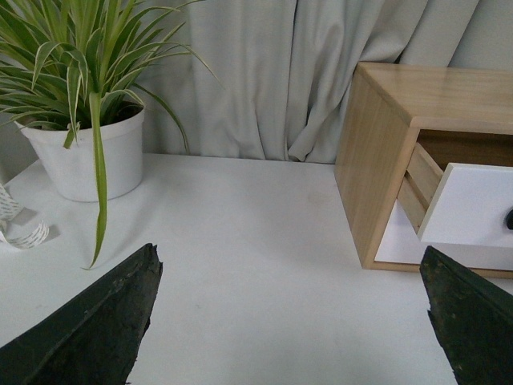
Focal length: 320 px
**Question:** find the forward offset of the potted plant at pixel (80, 151) from the fingertips along the tool axis
Use mm. A rough figure will do. Digits only.
**Answer:** 334

**Question:** Find the left/right offset of the potted plant at pixel (80, 151) relative to the tips of the gripper. Use mm. A rough figure will do.
**Answer:** 251 to the left

